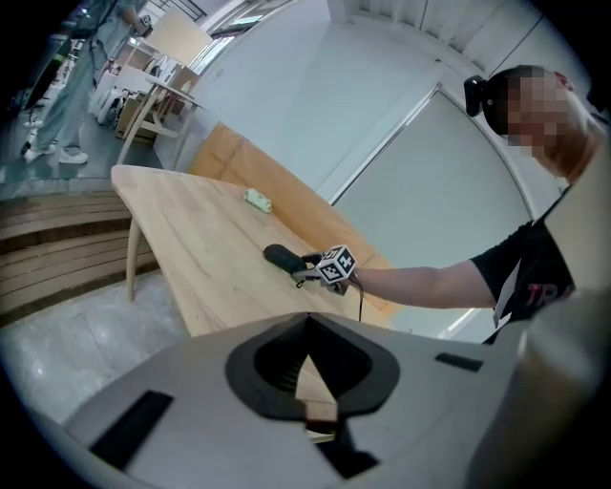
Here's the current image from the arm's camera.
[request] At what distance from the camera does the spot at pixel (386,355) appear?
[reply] Looks like 1.9 in.
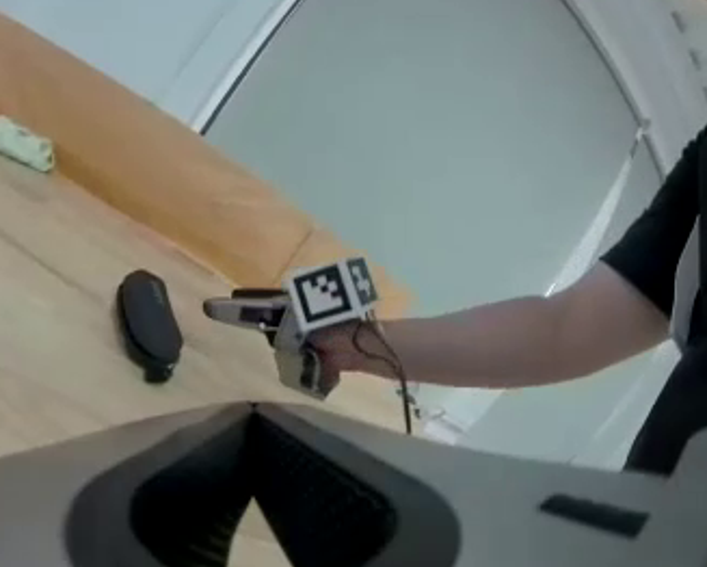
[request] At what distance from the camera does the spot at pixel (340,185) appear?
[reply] Looks like 40.2 in.
